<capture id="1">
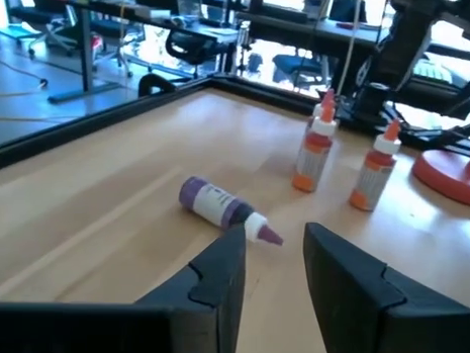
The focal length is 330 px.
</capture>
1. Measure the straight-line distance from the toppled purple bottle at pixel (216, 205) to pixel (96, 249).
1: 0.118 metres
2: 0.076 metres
1
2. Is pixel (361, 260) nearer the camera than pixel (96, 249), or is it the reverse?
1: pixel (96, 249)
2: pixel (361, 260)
2
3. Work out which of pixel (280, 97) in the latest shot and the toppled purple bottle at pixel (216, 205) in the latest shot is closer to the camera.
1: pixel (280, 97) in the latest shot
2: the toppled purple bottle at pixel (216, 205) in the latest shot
2
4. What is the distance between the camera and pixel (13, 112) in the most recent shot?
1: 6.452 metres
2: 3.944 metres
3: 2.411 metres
3
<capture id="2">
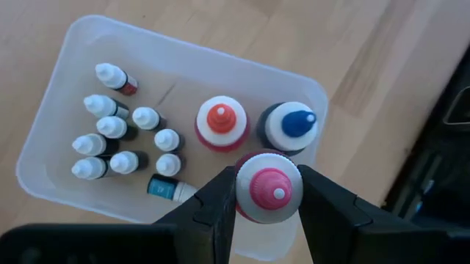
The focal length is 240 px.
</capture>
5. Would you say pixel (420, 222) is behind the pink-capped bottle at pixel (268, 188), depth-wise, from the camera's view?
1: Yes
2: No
1
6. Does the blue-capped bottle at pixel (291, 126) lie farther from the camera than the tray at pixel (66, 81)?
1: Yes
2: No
2
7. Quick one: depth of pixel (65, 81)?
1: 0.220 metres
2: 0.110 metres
1
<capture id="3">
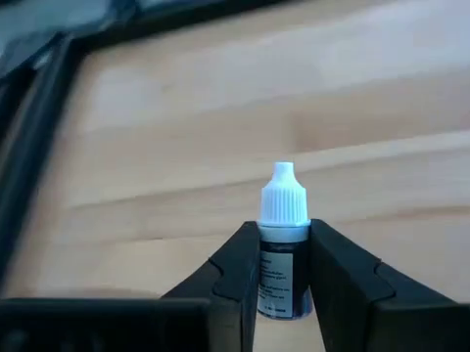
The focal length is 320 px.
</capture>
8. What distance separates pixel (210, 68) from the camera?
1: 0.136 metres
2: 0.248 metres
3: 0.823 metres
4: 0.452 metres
2
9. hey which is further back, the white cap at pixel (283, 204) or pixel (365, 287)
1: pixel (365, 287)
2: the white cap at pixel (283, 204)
2
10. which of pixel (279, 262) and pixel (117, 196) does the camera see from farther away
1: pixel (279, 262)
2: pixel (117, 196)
2
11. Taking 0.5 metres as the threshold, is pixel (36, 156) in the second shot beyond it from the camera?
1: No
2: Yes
1
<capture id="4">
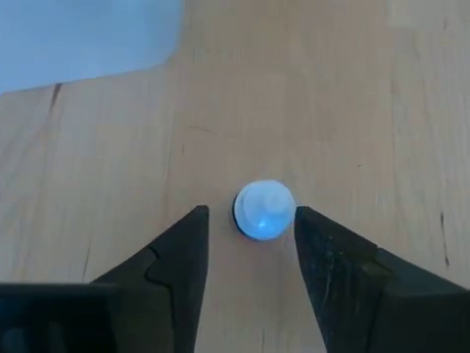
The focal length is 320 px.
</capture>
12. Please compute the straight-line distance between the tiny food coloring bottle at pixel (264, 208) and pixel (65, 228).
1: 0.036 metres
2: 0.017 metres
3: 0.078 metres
3
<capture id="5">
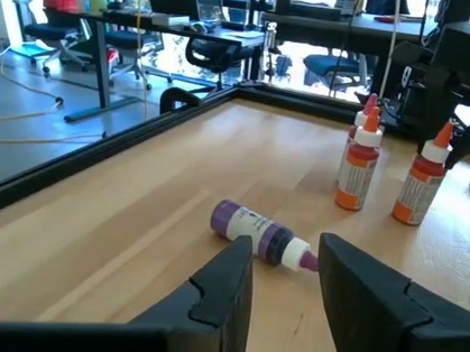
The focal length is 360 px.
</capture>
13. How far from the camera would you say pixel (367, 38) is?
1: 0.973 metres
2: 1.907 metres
1
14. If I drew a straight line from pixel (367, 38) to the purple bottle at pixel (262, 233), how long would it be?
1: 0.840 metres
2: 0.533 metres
1
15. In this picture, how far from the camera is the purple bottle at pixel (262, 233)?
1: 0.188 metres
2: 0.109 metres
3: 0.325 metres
3
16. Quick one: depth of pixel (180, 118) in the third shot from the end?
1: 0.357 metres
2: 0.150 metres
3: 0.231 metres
3
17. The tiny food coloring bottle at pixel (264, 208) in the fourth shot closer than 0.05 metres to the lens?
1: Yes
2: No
2
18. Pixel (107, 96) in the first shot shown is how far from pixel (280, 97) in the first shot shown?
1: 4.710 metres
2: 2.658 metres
2
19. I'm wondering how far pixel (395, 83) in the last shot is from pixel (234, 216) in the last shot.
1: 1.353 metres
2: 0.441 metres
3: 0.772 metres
3
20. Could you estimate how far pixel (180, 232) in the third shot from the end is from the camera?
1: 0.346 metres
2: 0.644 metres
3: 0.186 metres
3
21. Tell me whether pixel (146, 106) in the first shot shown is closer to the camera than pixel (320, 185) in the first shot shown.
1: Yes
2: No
2
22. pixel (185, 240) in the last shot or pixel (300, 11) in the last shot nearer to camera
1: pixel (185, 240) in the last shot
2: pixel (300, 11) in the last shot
1
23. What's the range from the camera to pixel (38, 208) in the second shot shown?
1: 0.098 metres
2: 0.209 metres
2
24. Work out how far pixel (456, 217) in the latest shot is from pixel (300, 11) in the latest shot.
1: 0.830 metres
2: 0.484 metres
1
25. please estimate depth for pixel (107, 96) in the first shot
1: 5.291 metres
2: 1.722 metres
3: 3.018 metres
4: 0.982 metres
3
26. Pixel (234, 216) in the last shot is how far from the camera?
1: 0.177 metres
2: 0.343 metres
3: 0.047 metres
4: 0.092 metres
2
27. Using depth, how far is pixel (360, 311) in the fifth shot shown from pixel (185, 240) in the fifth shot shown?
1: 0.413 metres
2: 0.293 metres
2
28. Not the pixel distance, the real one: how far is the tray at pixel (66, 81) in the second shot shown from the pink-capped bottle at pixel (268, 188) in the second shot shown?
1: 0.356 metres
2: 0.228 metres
2
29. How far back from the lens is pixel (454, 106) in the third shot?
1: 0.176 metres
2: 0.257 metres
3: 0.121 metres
1
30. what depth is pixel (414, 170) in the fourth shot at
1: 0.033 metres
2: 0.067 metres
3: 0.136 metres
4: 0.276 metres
3
